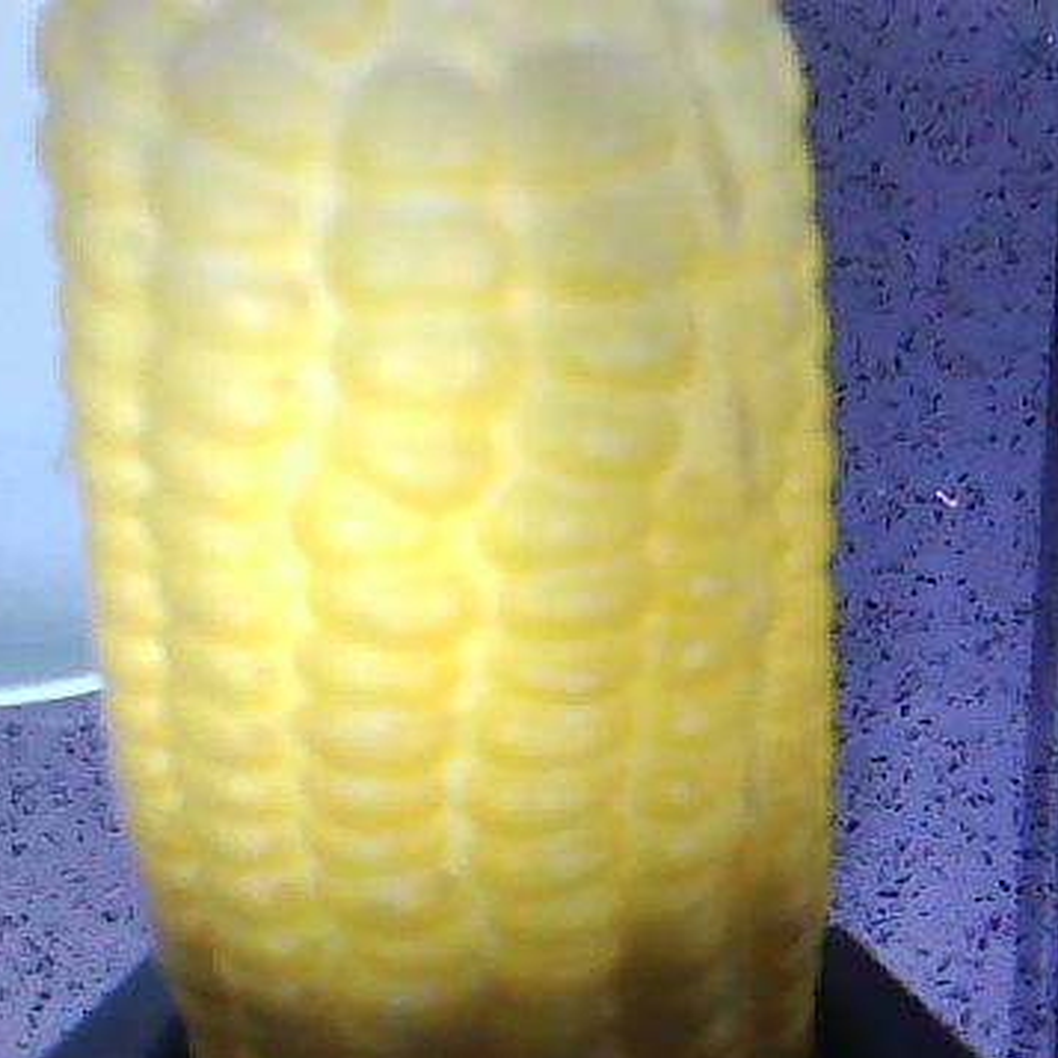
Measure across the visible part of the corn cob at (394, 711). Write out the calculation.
Real size ≈ 4.2 cm
Endpoints: (110, 721), (829, 696)
Apparent size = √((829 - 110)² + (721 - 696)²) = 719 px
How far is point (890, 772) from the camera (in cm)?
24.5
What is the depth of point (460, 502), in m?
0.071
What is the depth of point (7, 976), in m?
0.245
